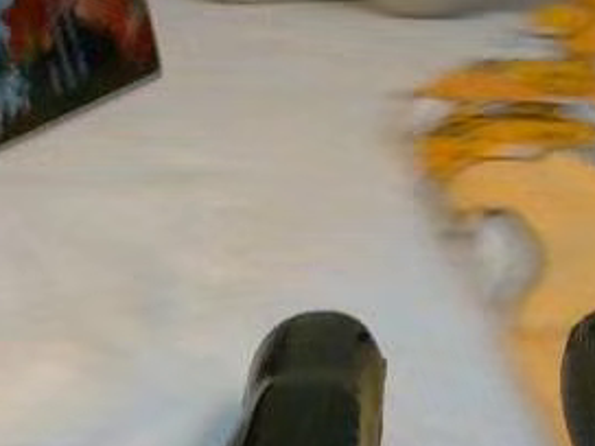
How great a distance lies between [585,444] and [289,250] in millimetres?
524

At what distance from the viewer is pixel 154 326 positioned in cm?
52.8

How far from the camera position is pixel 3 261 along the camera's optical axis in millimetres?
610

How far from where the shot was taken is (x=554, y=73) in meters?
0.98

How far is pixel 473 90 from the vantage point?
0.92 m

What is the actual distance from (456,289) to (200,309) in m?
0.16

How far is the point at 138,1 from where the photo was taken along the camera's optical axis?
1.119ft

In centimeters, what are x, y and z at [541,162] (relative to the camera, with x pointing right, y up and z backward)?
(18.4, 4.5, -65.3)

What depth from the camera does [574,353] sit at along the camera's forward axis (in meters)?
0.10

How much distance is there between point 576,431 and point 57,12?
267 millimetres

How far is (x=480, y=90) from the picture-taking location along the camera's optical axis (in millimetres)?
919

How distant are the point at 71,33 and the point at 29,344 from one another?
0.24 metres

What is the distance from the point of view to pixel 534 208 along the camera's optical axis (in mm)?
582

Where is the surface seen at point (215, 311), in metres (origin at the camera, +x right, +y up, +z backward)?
(-0.048, -0.054, -0.541)

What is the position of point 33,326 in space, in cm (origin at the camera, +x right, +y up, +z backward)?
(-15.1, -6.1, -53.3)

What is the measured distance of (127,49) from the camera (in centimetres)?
34.5
